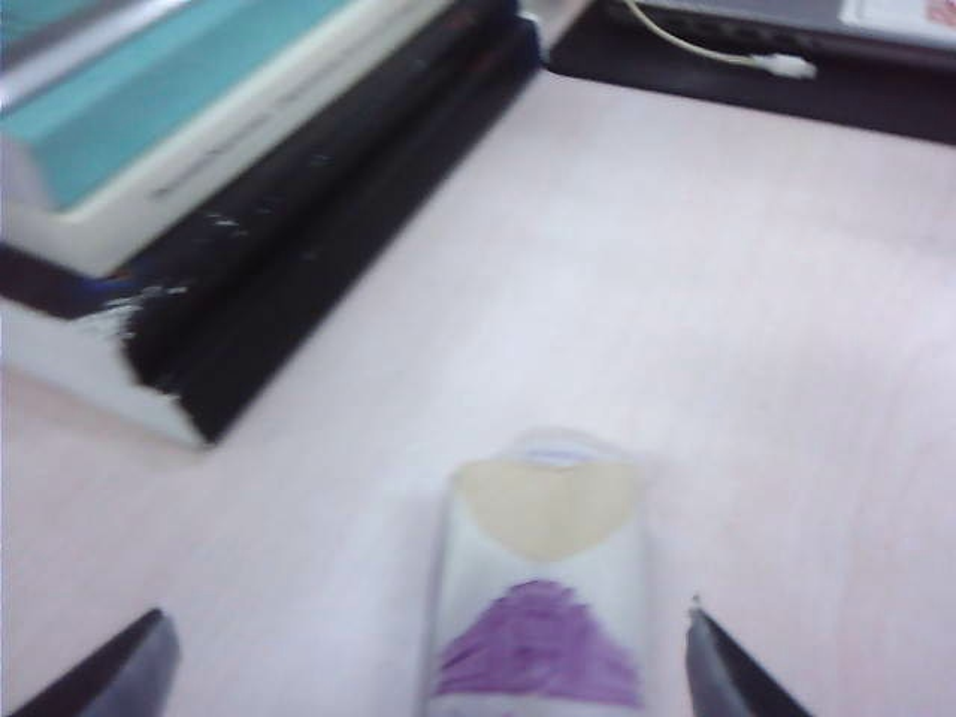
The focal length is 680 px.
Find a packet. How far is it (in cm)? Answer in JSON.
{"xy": [542, 598], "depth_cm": 16.4}
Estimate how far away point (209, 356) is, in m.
0.218
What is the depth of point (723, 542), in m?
0.200
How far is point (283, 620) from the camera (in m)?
0.188
